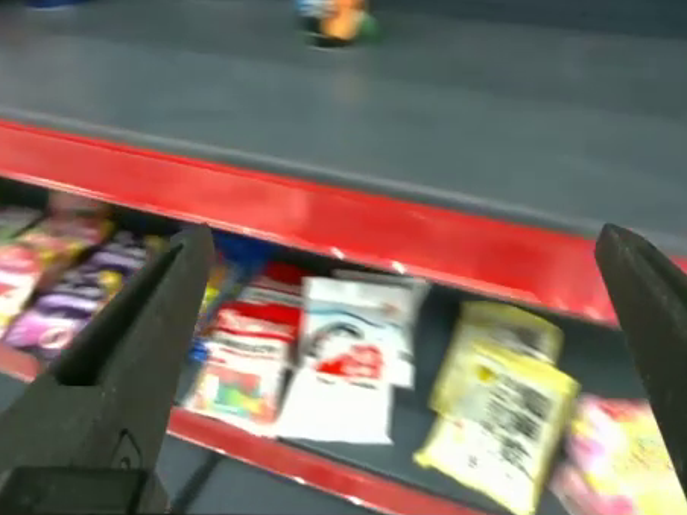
depth from camera for the spot at <517, 473>
Measure in centimeters. Answer in a sentence.
The camera is separated from the spot at <517, 473> by 56.1 cm.
Which is the more distant of the spot at <555, 178> and the spot at <595, 497>? Answer in a sentence.
Comparing how far the spot at <555, 178> and the spot at <595, 497> are from the camera, the farther is the spot at <595, 497>.
Is the spot at <567, 37> more than 20 cm from where the picture was taken?
yes
Kindly provide the distance between the spot at <595, 497> and the spot at <555, 178>. Measure in centimeters. Answer in a sentence.
As the crow flies, the spot at <595, 497> to the spot at <555, 178> is 38.3 cm.
From the spot at <517, 473>, how far is the spot at <140, 79>, in centimeters? Answer in a sentence.
The spot at <140, 79> lies at a distance from the spot at <517, 473> of about 55.6 cm.
How far into the scene is the spot at <163, 157>, counting from the camera, in centimeters? Answer in a sentence.
The spot at <163, 157> has a depth from the camera of 33.3 cm.
Need the farther of the spot at <245, 486> and the spot at <140, 79> from the camera. Answer in a sentence.
Between the spot at <140, 79> and the spot at <245, 486>, the one that lies farther from the camera is the spot at <245, 486>.
